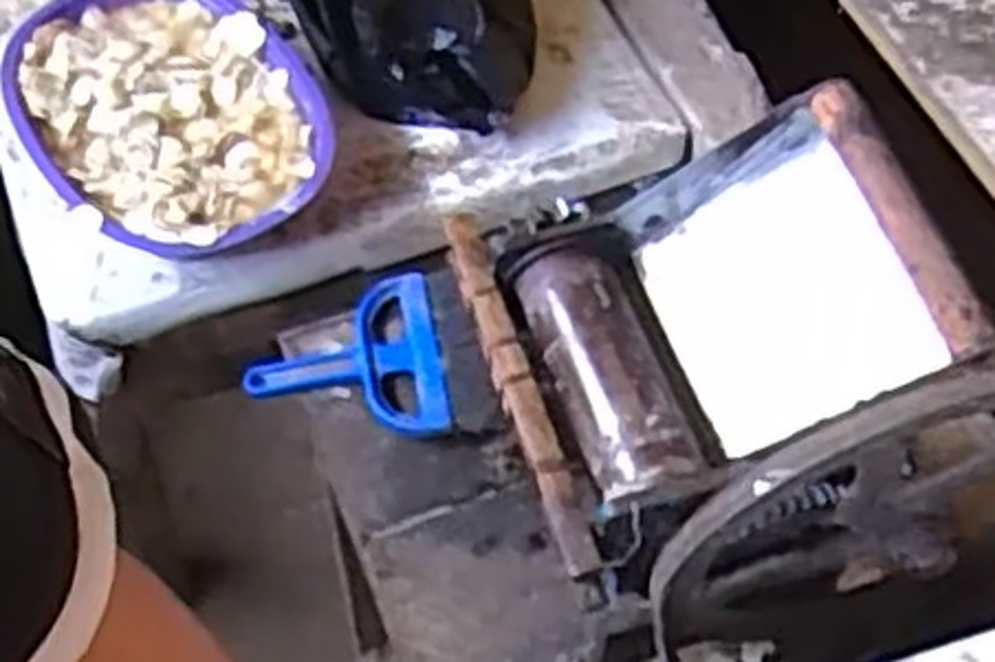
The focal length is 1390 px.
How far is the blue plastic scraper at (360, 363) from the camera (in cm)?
100.8
